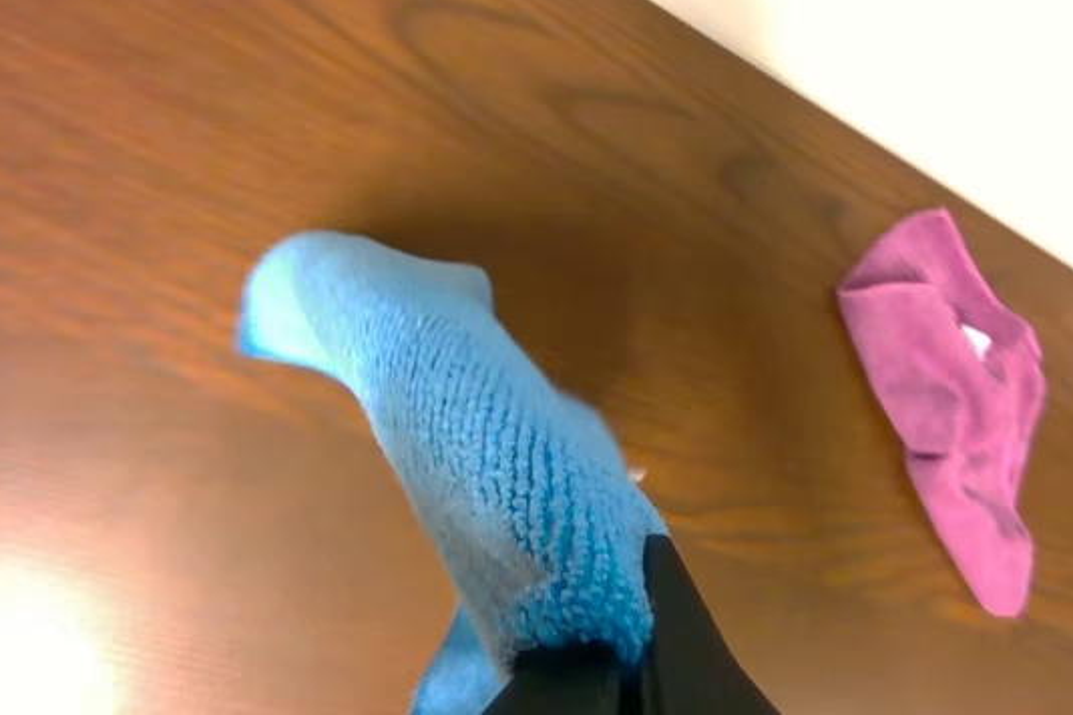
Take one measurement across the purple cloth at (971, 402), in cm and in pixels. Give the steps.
Real size ~ 28.5 cm
Edges: (896, 227), (1032, 544)
Size in the image = sqrt((1032 - 896)**2 + (544 - 227)**2) = 345 px
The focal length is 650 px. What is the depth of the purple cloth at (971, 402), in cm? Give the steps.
Distance from the camera = focal length * real size / size in the image = 650 * 28.5 / 345 = 53.7 cm
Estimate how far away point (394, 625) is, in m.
0.361
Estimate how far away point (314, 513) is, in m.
0.351
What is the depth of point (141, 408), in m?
0.325
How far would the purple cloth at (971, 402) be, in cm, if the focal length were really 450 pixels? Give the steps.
Distance from the camera = focal length * real size / size in the image = 450 * 28.5 / 345 = 37.2 cm
